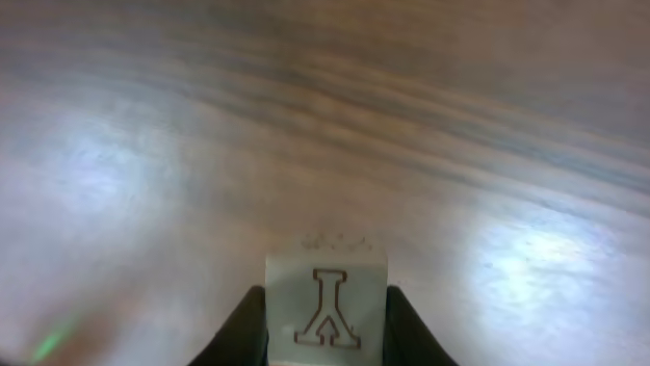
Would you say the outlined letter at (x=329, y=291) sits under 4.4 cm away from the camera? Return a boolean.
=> False
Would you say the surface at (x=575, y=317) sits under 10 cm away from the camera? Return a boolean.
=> False
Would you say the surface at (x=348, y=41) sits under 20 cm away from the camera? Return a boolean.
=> True
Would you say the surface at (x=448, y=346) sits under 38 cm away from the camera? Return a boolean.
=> True
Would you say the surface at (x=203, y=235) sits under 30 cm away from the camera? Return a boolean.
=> True
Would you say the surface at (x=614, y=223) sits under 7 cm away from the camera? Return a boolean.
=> False
